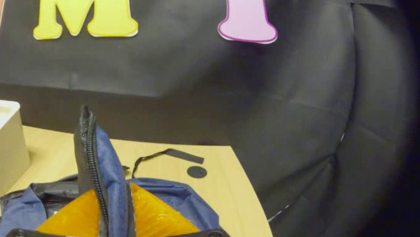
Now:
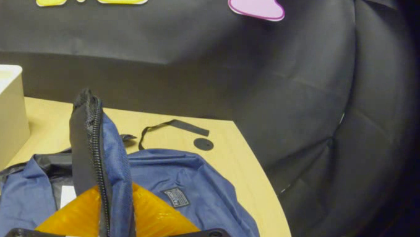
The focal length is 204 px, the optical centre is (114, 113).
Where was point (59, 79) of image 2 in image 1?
[58, 110]
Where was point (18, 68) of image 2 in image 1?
[16, 105]
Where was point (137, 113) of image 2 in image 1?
[132, 143]
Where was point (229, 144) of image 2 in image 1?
[223, 171]
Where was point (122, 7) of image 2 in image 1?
[114, 39]
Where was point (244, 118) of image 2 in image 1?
[241, 143]
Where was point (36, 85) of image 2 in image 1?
[36, 117]
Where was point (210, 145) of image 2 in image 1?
[203, 173]
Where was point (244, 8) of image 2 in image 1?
[234, 33]
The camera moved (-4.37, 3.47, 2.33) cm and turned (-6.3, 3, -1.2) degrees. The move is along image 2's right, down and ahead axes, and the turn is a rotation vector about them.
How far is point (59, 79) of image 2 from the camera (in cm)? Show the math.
In image 1: (58, 110)
Lens distortion: too large to triangulate
Estimated depth ≈ 62.3 cm
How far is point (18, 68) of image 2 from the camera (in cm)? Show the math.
In image 1: (16, 105)
Lens distortion: too large to triangulate
Estimated depth ≈ 41.0 cm
